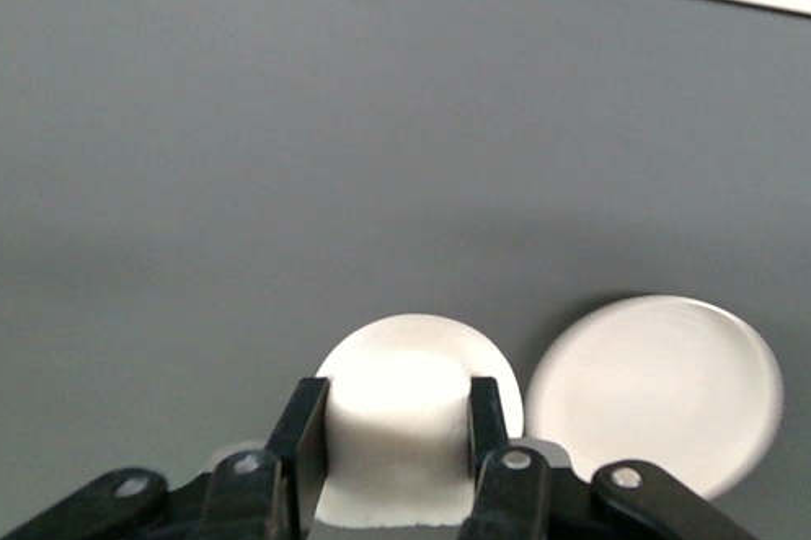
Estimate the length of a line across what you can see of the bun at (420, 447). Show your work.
Real size ≈ 5.1 cm
Edge pixels: (420, 315), (420, 526)
Apparent size = 526 − 315 = 211 px
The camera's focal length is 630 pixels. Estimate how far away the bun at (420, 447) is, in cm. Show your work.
Depth = focal length × real size / apparent size = 630 × 5.1 / 211 = 15.2 cm
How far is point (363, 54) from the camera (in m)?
0.448
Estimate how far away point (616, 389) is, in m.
0.521
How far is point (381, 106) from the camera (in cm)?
45.9
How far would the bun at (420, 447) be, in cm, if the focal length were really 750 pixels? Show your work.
Depth = focal length × real size / apparent size = 750 × 5.1 / 211 = 18.1 cm
